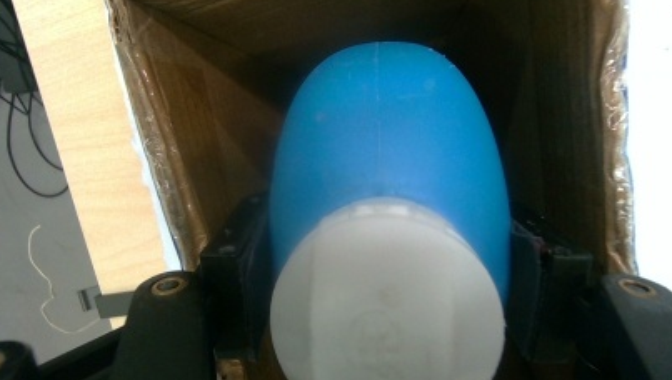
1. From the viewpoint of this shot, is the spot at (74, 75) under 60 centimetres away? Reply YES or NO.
YES
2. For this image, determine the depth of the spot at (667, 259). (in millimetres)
approximately 216 millimetres
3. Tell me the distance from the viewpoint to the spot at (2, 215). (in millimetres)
approximately 1152 millimetres
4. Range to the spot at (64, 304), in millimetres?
approximately 1173 millimetres
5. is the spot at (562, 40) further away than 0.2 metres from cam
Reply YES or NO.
NO
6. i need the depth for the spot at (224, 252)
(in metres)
approximately 0.071 metres
